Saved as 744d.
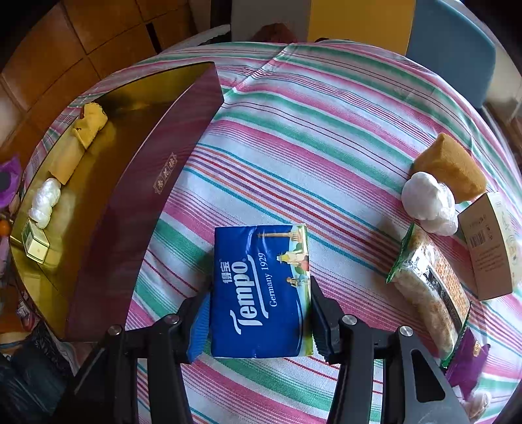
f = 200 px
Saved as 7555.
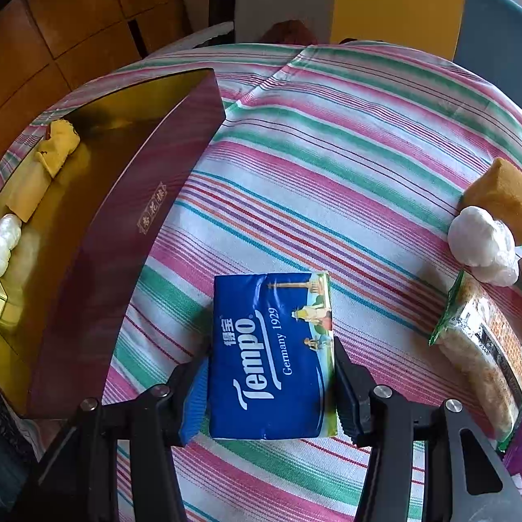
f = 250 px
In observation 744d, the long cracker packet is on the right.
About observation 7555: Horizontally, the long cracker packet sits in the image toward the right.
